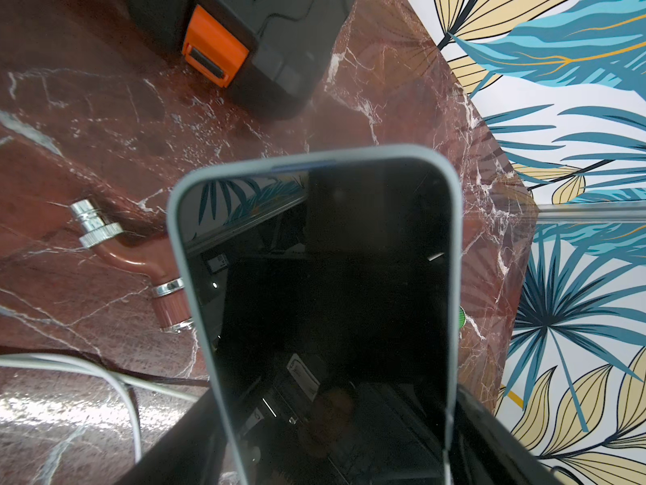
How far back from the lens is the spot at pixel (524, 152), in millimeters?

558 millimeters

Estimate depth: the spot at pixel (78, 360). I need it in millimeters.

199 millimeters

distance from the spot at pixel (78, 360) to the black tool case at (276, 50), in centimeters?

24.5 centimeters

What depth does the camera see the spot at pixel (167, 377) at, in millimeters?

234 millimeters

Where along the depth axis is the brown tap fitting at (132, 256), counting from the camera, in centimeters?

19.8 centimeters

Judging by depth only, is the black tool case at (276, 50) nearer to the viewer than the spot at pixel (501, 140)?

Yep

